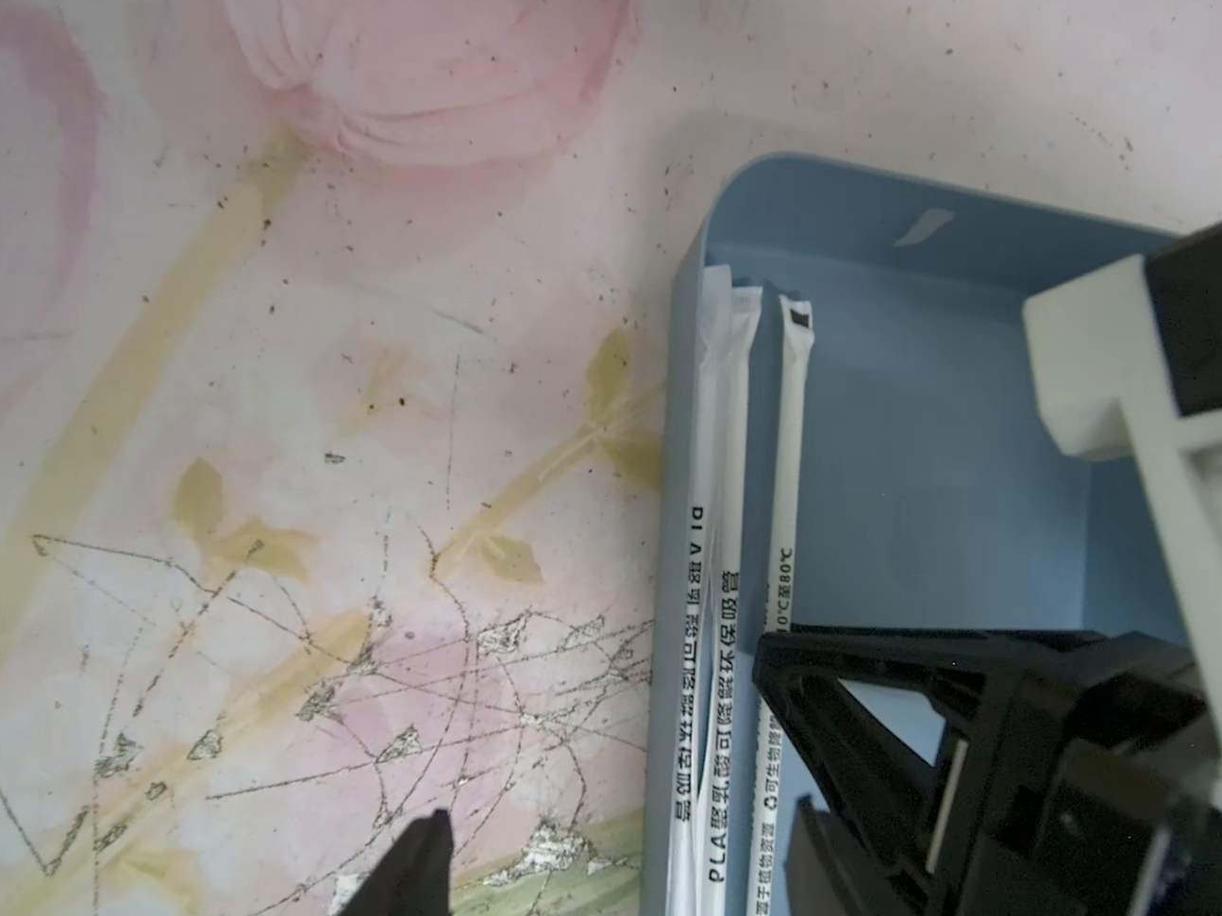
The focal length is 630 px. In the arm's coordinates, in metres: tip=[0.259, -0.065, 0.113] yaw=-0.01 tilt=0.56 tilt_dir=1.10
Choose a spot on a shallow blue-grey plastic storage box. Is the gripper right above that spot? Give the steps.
Shallow blue-grey plastic storage box: at (959, 525)
Spot straight below the gripper: (539, 689)
Gap right in the picture ≈ 0.145 m
Gap up in the picture ≈ 0.044 m
Picture right, in the arm's axes = (cos(yaw), sin(yaw)) = (cos(-0.01), sin(-0.01)) = (1.000, -0.010)
Picture up, in the arm's axes = (-sin(yaw), cos(yaw)) = (0.010, 1.000)
Move = gap right × picture right + gap up × picture up = 0.145 × (1.000, -0.010) + 0.044 × (0.010, 1.000) = (0.145, 0.043) m
Target = tip + move = (0.259, -0.065) + (0.145, 0.043) = (0.404, -0.022) m
Distance to move = √(0.145² + 0.043²) = 0.151 m
Lined up (within 0.02 m)? 0.151 ≥ 0.02, so no
